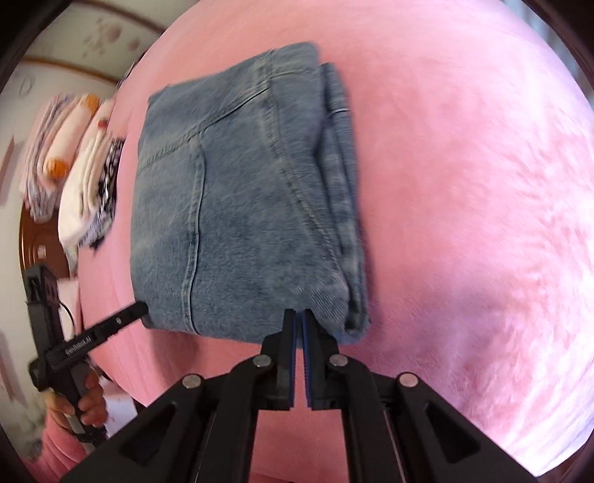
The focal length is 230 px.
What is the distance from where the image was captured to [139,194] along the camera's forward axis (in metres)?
0.212

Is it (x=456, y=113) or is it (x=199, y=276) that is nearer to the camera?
(x=456, y=113)

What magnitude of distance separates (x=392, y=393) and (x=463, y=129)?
0.160 meters

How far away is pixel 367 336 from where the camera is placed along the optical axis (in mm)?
141

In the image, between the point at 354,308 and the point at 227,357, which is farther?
the point at 227,357

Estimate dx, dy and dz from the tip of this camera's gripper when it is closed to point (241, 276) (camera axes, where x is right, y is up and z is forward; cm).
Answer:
(-4.1, 2.1, 2.8)

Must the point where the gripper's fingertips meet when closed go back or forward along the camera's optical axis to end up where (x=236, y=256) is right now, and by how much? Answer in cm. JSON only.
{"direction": "forward", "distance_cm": 3.1}

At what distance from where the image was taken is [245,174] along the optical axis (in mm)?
159

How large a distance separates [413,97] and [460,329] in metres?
0.163

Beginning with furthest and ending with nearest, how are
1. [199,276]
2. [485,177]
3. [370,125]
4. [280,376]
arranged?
[199,276], [370,125], [485,177], [280,376]

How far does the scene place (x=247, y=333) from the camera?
15.5 centimetres

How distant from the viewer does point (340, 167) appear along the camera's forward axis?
14.3 centimetres

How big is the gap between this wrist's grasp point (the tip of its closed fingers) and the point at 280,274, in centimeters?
3.1

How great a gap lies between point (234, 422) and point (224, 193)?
6.21 inches

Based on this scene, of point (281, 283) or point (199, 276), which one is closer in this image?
point (281, 283)

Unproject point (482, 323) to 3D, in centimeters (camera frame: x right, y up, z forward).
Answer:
(11.4, -4.2, 10.2)

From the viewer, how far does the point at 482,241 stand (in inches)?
4.12

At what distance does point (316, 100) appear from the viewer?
0.460 feet

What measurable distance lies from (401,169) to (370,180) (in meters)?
0.023

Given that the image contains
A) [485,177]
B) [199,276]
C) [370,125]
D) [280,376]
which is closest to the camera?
[280,376]

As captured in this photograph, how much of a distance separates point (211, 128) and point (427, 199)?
187mm

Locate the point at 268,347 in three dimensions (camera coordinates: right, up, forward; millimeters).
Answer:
(-13, -38, 89)

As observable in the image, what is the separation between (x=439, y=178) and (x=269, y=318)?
0.470 feet

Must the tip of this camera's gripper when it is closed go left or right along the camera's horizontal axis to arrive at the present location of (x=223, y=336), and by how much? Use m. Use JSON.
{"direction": "left", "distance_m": 0.061}

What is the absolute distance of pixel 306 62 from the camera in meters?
0.135

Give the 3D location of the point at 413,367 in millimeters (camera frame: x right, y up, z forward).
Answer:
(76, -74, 124)

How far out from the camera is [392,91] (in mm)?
128
